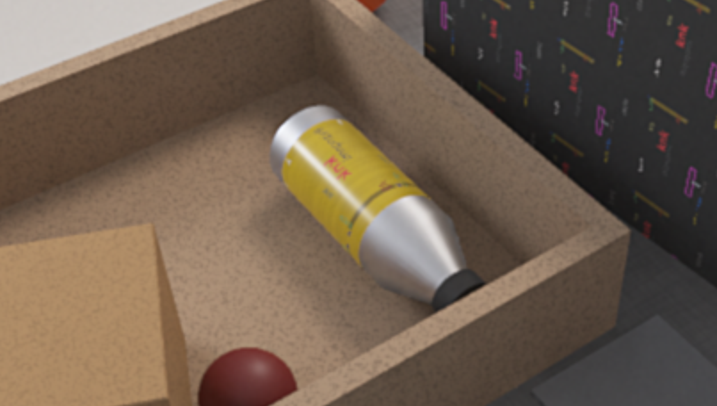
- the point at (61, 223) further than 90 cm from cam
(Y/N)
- N.
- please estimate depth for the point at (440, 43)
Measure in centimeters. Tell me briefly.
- About 74.7 cm.
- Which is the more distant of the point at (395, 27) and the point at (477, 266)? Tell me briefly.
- The point at (395, 27), by depth.
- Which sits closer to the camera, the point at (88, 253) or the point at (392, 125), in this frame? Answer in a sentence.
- That would be the point at (88, 253).
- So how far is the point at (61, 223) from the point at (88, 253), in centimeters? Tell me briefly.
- Straight line: 15.5 cm.
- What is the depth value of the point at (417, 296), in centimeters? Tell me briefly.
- Approximately 60.3 cm.
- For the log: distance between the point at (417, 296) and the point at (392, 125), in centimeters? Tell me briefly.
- approx 15.1 cm
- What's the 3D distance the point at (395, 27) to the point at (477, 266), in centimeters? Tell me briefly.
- Approximately 24.4 cm.
